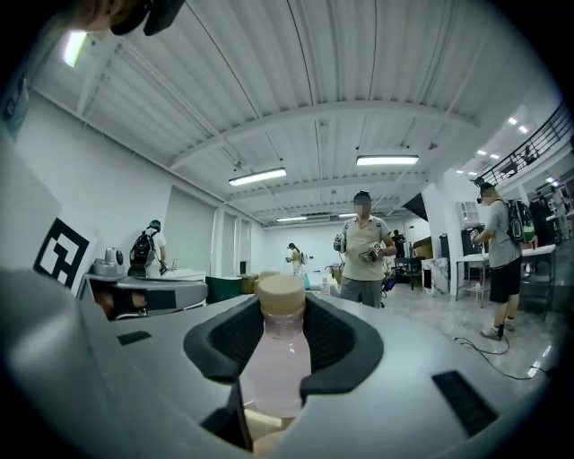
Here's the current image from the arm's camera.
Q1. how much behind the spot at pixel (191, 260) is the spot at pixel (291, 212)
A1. 6.2 ft

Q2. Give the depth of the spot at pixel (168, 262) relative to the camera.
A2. 7.4 ft

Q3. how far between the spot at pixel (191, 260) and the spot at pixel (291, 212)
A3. 11.2 ft

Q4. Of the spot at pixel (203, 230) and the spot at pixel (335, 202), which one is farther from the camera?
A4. The spot at pixel (335, 202)

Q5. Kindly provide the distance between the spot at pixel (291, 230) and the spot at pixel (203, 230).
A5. 10.0 ft

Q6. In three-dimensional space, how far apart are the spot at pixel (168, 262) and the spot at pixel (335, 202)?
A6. 16.0 ft

